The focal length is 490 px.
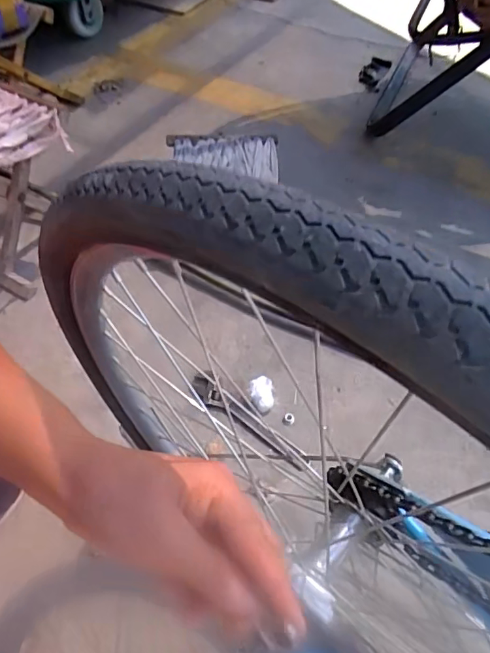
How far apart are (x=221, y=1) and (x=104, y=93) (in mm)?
654

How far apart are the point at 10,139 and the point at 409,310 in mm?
913

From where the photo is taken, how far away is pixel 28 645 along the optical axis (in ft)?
2.122

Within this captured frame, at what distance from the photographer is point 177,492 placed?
0.255 meters

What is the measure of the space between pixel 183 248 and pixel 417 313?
8.4 cm

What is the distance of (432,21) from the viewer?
1.397m

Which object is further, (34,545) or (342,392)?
(342,392)

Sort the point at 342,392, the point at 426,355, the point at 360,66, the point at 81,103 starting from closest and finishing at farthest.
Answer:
the point at 426,355 < the point at 342,392 < the point at 81,103 < the point at 360,66

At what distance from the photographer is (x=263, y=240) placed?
0.138m

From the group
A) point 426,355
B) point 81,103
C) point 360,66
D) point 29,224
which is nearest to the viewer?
point 426,355

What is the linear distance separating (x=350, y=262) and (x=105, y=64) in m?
1.708

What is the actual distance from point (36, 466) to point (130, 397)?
22.9 cm

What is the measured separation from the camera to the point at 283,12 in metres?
1.704

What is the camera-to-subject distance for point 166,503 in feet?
0.829

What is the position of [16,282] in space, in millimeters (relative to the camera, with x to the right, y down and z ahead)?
(-458, -88, 983)

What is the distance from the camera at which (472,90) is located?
135.6 centimetres

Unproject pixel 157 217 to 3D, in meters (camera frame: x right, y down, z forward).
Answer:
(-0.030, -0.038, 0.169)

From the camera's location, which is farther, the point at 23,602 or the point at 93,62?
the point at 93,62

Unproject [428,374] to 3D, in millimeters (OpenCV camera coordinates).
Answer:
(44, 12, 119)

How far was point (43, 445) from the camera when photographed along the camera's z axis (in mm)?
264

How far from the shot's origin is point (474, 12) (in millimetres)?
991

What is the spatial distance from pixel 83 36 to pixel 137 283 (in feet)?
3.654

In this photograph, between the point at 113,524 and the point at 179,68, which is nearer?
the point at 113,524
